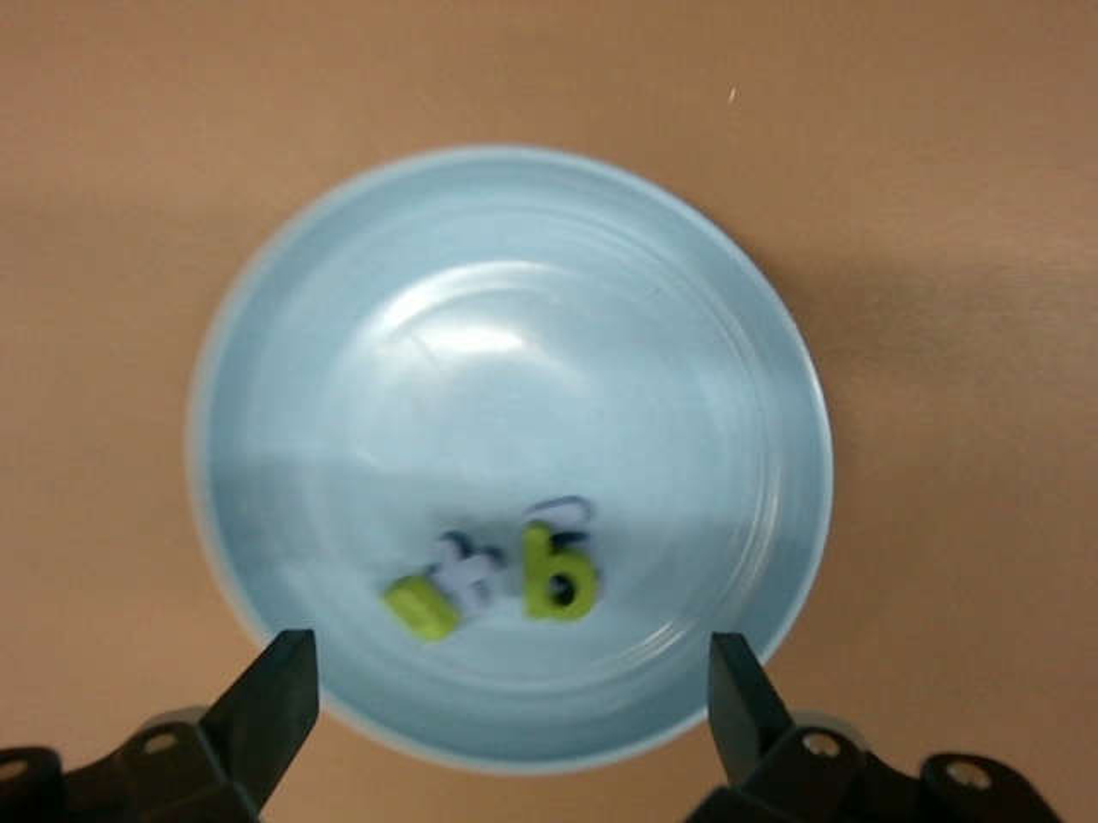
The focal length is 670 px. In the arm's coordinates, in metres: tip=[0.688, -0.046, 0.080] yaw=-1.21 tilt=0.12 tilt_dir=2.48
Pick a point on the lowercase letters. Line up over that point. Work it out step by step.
Lowercase letters: at (537, 585)
Where the gripper would land: (539, 585)
Offset right in the image ≈ 0.000 m
Offset up in the image ≈ 0.000 m
Image right, in the arm's axes = (cos(yaw), sin(yaw)) = (cos(-1.21), sin(-1.21)) = (0.353, -0.936)
Image up, in the arm's axes = (-sin(yaw), cos(yaw)) = (0.936, 0.353)
Move = offset right × image right + offset up × image up = 0.000 × (0.353, -0.936) + 0.000 × (0.936, 0.353) = (0.000, 0.000) m
Target = tip + move = (0.688, -0.046) + (0.000, 0.000) = (0.688, -0.046) m
Length of the move = √(0.000² + 0.000²) = 0.000 m
Lined up before moving (within 0.02 m)? 0.000 < 0.02, so yes
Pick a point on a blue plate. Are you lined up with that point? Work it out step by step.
Blue plate: at (343, 343)
Where the gripper would land: (539, 585)
Offset right in the image ≈ -0.065 m
Offset up in the image ≈ 0.079 m
Image right, in the arm's axes = (cos(yaw), sin(yaw)) = (cos(-1.21), sin(-1.21)) = (0.353, -0.936)
Image up, in the arm's axes = (-sin(yaw), cos(yaw)) = (0.936, 0.353)
Move = offset right × image right + offset up × image up = -0.065 × (0.353, -0.936) + 0.079 × (0.936, 0.353) = (0.051, 0.089) m
Target = tip + move = (0.688, -0.046) + (0.051, 0.089) = (0.739, 0.043) m
Length of the move = √(0.051² + 0.089²) = 0.103 m
Lined up (within 0.02 m)? 0.103 ≥ 0.02, so no
